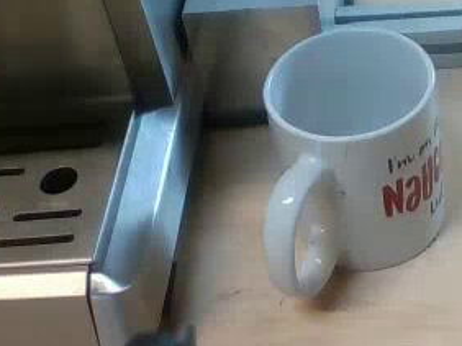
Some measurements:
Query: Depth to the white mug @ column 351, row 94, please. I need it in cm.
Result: 51.5 centimetres
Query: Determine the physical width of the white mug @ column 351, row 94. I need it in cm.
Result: 7.7 centimetres
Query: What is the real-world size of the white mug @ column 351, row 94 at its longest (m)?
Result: 0.120 metres
